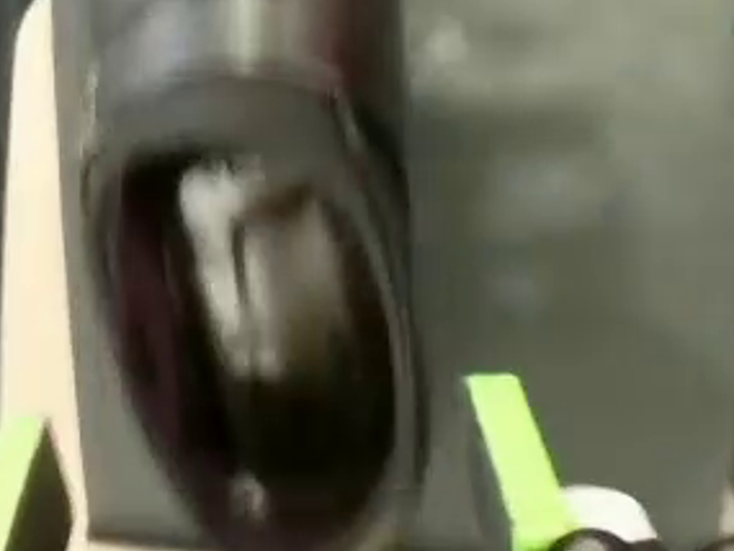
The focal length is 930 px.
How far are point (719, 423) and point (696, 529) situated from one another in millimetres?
36

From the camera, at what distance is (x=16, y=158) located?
383 millimetres

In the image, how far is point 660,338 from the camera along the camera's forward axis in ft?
0.866

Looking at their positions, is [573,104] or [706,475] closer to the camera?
[573,104]

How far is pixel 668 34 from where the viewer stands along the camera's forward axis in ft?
0.795

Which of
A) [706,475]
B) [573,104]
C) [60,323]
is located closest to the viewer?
[573,104]

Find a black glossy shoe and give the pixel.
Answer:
[245, 57]

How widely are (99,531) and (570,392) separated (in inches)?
6.47

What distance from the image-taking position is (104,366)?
29.1cm

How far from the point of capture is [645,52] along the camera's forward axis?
0.245 m

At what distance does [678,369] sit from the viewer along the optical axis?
26.5cm

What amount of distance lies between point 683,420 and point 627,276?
0.160ft

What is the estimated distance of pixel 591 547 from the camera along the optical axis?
10.6cm

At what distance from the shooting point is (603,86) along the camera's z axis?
0.248 metres

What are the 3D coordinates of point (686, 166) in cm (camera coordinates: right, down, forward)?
(9.0, -2.9, 25.1)

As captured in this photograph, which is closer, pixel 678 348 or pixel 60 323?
pixel 678 348

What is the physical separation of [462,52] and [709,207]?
3.24 inches

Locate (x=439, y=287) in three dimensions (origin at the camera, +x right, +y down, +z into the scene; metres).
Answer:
(0.021, 0.003, 0.269)
